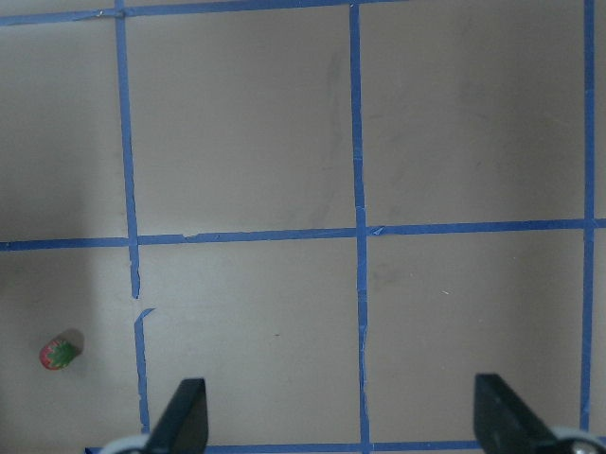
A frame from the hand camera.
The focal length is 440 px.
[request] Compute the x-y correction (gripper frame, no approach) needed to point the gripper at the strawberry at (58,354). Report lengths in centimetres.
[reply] 27.7 centimeters left, then 10.8 centimeters down
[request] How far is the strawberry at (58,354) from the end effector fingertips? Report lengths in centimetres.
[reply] 41.8 centimeters
